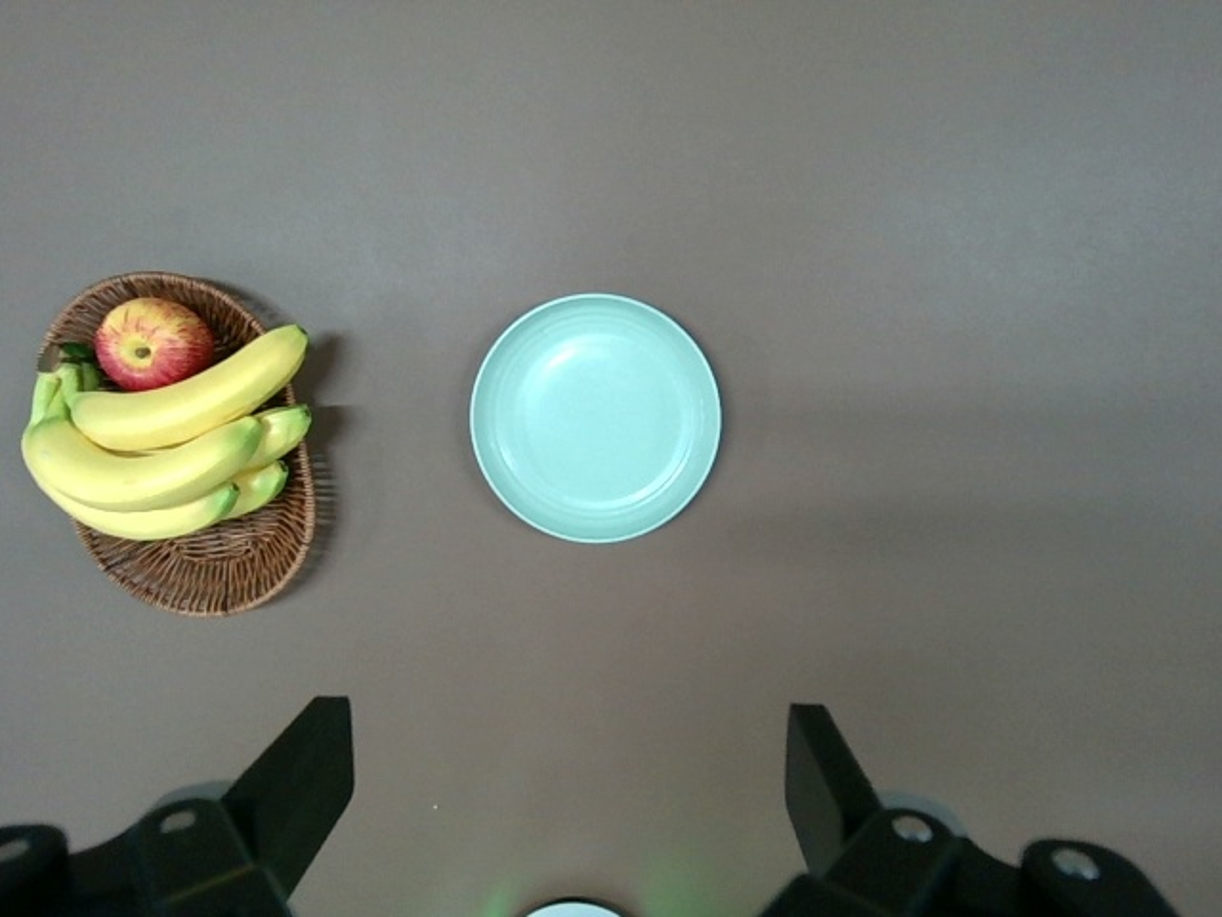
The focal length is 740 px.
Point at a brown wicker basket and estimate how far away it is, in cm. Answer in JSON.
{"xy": [218, 572], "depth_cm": 62.7}
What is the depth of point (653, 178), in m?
0.575
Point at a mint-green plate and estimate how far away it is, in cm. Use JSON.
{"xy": [596, 405], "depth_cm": 60.5}
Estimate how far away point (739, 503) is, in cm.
62.4
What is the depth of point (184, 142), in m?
0.571
